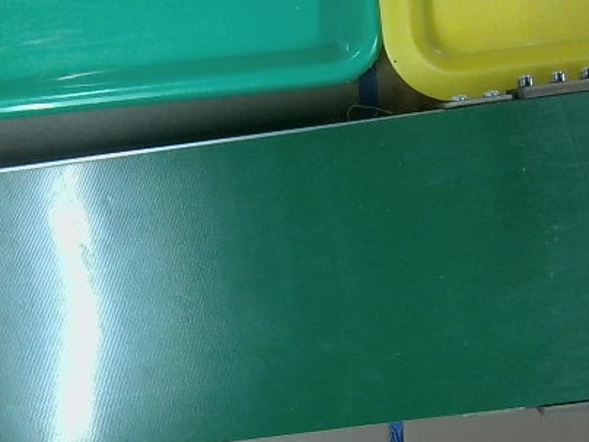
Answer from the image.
please estimate depth for the point at (x=407, y=375)
[A] 33.0 cm
[B] 51.1 cm
[A] 33.0 cm
20 cm: is the point at (x=194, y=212) farther than that from the camera?
[A] No
[B] Yes
[B] Yes
How much distance separates the camera from the point at (x=544, y=435)?
[A] 21.8 cm
[B] 40.4 cm
[B] 40.4 cm
how far away is the point at (x=350, y=200) from the camera in this shot
[A] 14.7 cm
[B] 31.9 cm
[C] 21.6 cm
[B] 31.9 cm
So how far away from us is the point at (x=159, y=352) in this picture?
[A] 33.7 cm
[B] 20.6 cm
[A] 33.7 cm
